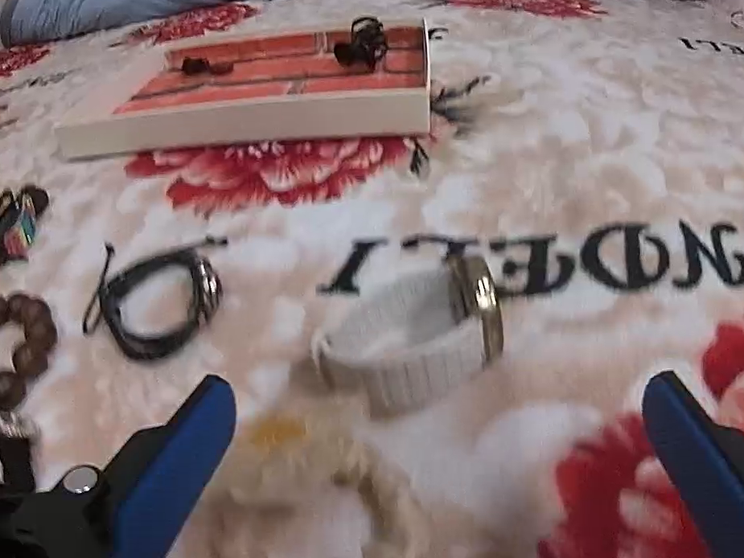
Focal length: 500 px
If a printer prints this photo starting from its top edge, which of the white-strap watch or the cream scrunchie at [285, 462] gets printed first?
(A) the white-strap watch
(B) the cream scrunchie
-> A
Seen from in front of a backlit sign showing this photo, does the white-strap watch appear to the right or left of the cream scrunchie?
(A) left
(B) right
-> B
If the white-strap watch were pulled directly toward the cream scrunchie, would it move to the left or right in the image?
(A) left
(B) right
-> A
